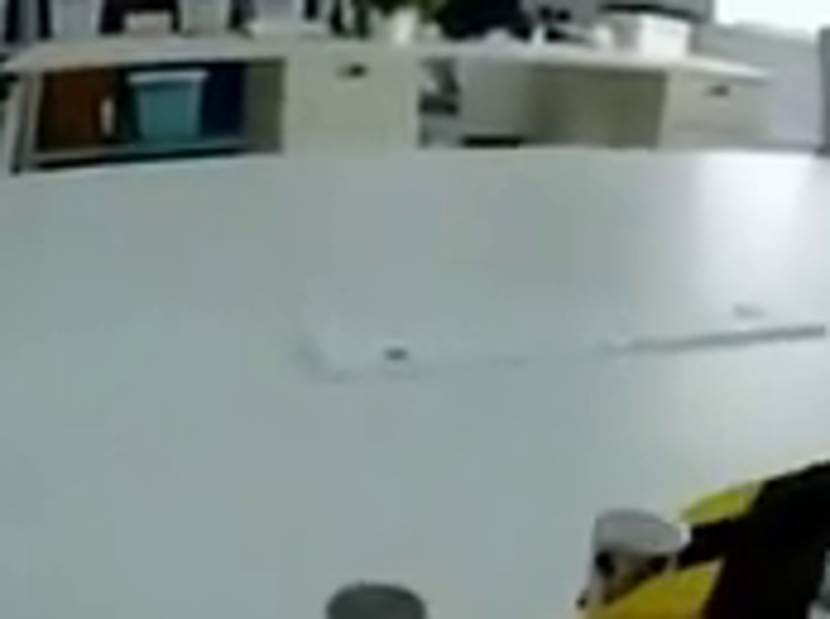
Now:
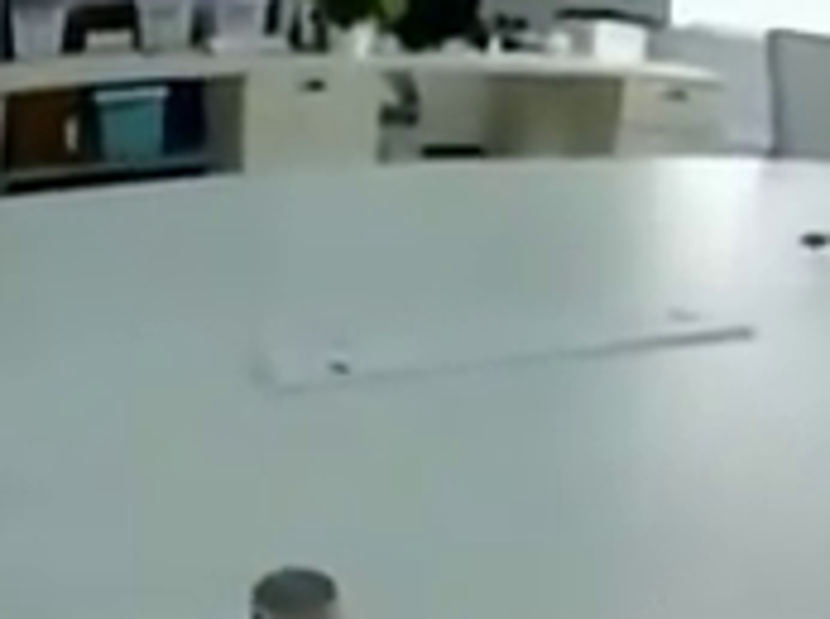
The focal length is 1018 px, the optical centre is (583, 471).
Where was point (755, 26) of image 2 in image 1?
[806, 24]
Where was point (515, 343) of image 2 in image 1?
[579, 335]
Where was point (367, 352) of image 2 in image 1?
[423, 340]
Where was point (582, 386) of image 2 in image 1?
[653, 382]
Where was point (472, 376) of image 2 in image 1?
[536, 369]
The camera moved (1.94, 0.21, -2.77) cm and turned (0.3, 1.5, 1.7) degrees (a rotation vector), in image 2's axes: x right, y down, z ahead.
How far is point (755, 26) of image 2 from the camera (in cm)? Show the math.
Match in image 1: (806, 24)
Lens distortion: too large to triangulate
Depth by eye ≈ 386.4 cm
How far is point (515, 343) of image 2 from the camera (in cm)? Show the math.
Match in image 1: (579, 335)
Lens distortion: small
With the camera's turn undone = (579, 335) rotated by (-0.3, -1.5, -1.7) degrees = (548, 341)
Disparity in x = 548 − 515 = 33 px
Pixels from centre = 548 − 583 = -35 px
Depth = (focal length × move right − pixels from centre × move ahead) / disparity = (1018 × 1.94 − (-35) × (-2.77)) / 33 = (1974.92 − 96.95) / 33 = 1877.97 / 33 = 56.9 cm
